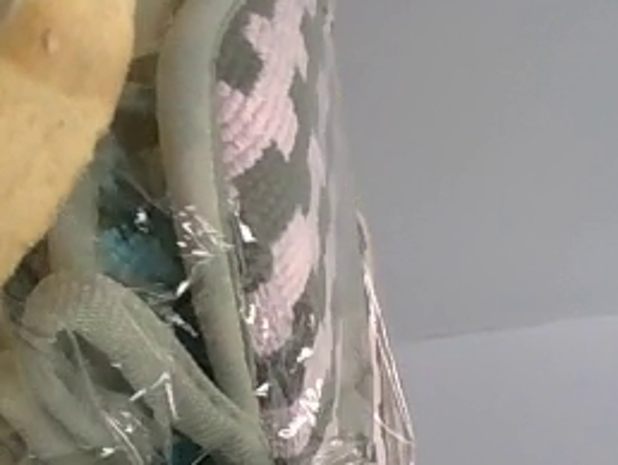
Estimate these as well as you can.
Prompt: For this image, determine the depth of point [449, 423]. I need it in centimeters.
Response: approximately 82.9 centimeters

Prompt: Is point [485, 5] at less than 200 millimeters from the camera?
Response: no

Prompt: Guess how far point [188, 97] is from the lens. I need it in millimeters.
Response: approximately 106 millimeters

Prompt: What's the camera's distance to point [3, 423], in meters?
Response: approximately 0.110 meters

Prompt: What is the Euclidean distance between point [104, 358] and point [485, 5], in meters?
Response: approximately 0.434 meters

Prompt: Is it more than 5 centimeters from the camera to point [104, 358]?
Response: yes

